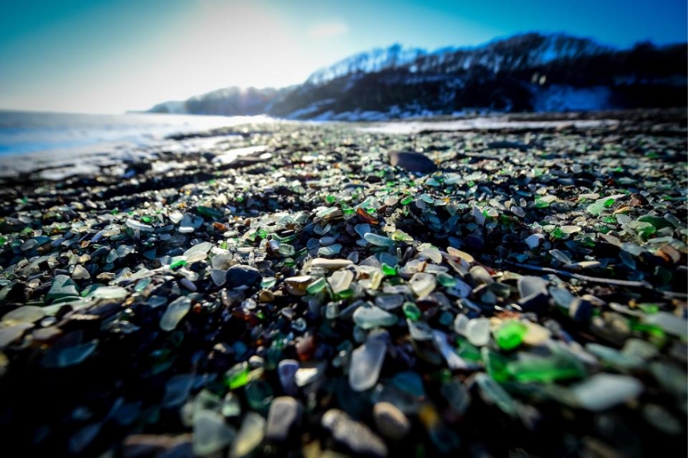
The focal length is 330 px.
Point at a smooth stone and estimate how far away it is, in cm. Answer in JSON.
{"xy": [606, 391], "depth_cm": 13.1}
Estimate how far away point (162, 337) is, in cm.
15.8
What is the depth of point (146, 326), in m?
0.16
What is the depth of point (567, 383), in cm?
13.6
